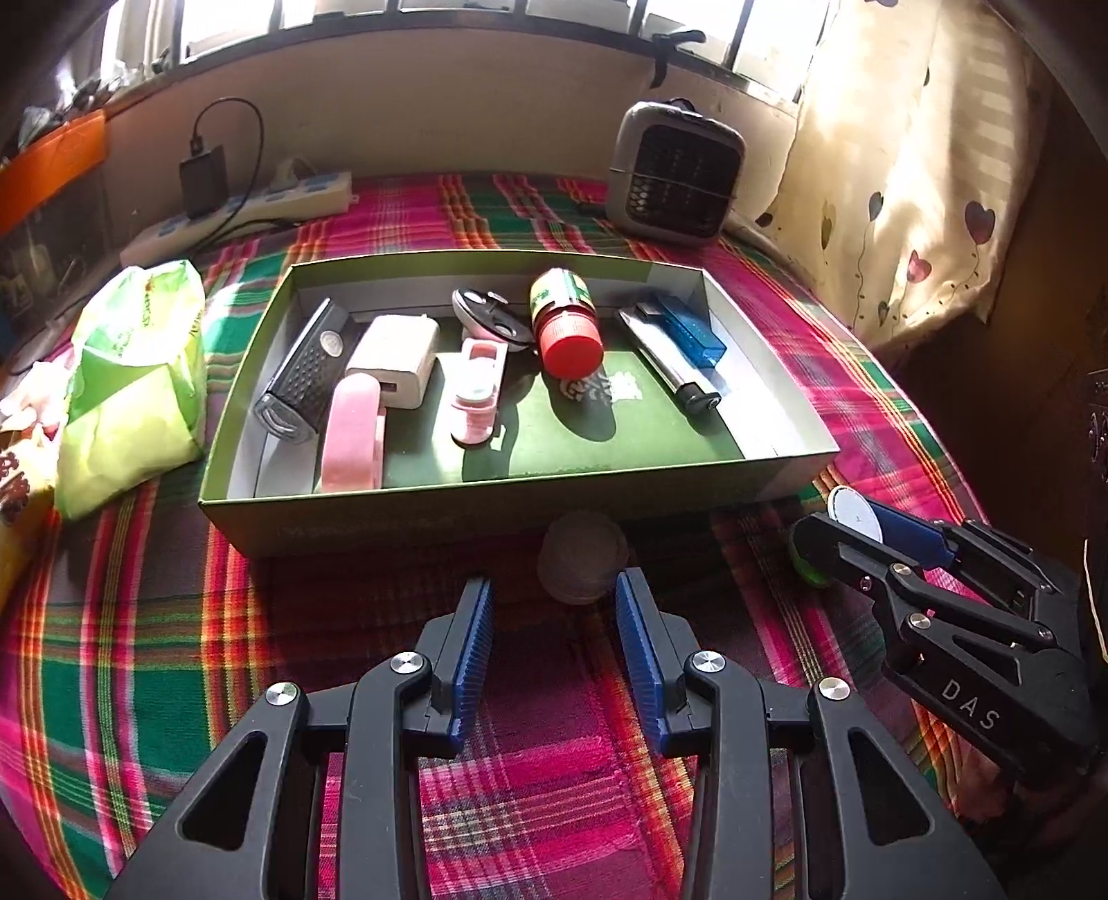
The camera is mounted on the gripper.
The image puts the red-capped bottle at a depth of 18.3 centimeters.
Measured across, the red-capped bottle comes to 3.0 centimeters.
